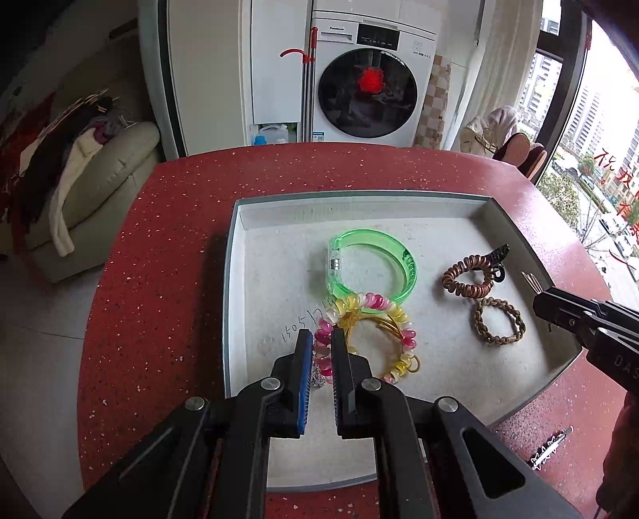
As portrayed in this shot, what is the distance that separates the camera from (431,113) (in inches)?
41.95

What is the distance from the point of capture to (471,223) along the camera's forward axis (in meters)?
0.257

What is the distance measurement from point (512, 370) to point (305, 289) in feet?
0.624

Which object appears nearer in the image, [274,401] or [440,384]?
[274,401]

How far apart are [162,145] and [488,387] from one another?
1204mm

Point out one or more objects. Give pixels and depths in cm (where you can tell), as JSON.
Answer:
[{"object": "pink-yellow spiral hair tie", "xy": [383, 314]}, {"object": "braided brown band", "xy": [499, 322]}, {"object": "sofa", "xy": [108, 179]}, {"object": "red table", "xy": [159, 280], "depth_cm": 18.8}, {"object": "shallow white tray", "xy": [240, 280], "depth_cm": 18.3}, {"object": "star-studded hair pin", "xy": [549, 448]}]

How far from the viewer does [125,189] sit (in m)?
0.560

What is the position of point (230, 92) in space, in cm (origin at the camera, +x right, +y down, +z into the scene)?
(-32.2, -63.7, 65.1)

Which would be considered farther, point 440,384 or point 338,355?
point 440,384

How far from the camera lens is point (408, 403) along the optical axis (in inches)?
2.75

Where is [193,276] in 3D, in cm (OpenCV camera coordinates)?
(-11.1, 0.3, 19.4)

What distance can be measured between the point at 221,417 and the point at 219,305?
0.416 ft

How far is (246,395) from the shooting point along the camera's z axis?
0.069 meters

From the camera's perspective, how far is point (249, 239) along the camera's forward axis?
0.215 meters

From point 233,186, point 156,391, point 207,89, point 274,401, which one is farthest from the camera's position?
point 207,89

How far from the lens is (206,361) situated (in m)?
0.152

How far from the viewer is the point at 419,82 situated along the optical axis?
0.888 m

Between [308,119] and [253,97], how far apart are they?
32.2 cm
